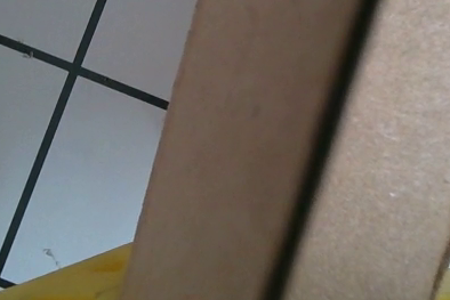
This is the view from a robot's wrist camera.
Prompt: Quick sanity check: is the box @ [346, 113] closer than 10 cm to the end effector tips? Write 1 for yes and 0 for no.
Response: 1

